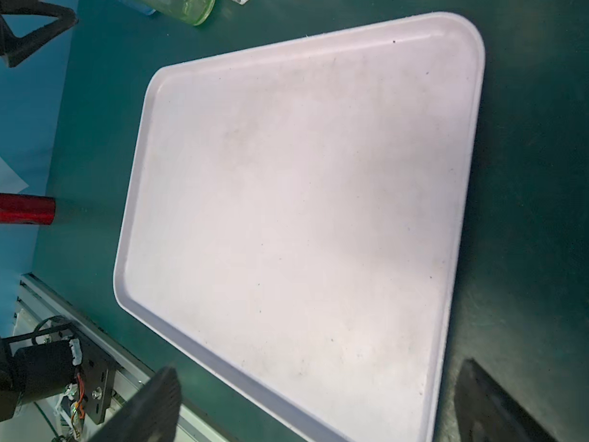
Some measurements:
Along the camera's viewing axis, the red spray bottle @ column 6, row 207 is 21.7 in out.
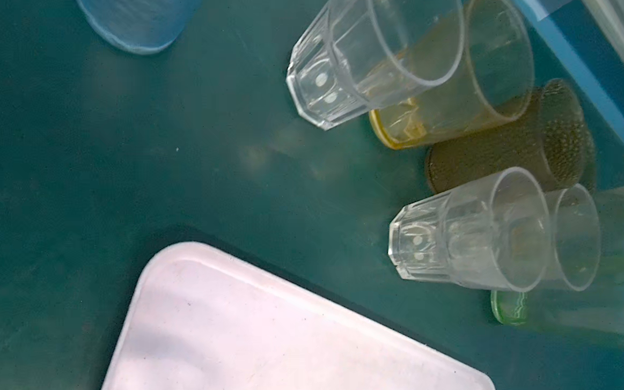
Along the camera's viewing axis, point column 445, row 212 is 11.5 in out.
